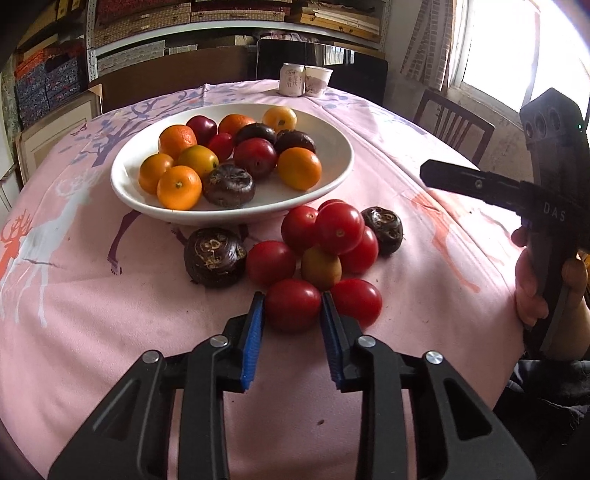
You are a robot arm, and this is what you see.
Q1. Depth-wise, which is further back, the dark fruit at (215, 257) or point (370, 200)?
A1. point (370, 200)

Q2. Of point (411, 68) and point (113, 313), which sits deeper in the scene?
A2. point (411, 68)

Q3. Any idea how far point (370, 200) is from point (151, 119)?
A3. 0.457 metres

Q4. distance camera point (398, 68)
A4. 1.146 metres

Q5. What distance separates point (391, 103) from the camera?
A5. 1.342 metres

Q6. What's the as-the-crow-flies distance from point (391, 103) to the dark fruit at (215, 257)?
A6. 1.788 metres

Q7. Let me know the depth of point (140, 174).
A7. 0.157 metres

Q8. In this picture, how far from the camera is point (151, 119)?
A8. 0.359 metres

